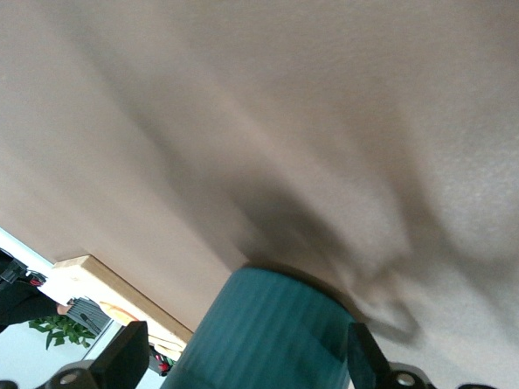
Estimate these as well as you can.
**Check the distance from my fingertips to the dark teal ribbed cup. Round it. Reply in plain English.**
Measured from the fingertips, the dark teal ribbed cup is 3 centimeters away.

